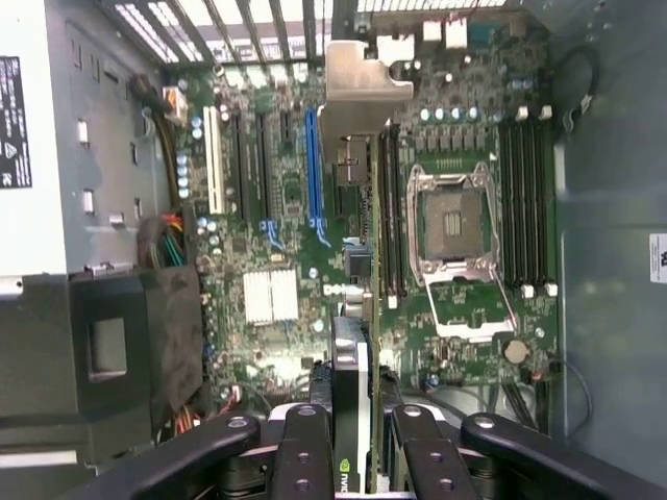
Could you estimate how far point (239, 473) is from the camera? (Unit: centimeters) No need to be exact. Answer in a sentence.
The estimated depth of point (239, 473) from the camera is 9 centimeters.
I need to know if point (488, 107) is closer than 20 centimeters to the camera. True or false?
False
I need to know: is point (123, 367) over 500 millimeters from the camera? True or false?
False
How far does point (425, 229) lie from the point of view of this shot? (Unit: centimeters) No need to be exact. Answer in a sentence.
Relative to the camera, point (425, 229) sits at a depth of 35 centimeters.
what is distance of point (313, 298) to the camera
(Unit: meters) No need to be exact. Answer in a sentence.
The distance between the lens and point (313, 298) is 0.35 meters.
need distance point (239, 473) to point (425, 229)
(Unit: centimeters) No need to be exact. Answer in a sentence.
Going straight from point (239, 473) to point (425, 229) covers 29 centimeters.
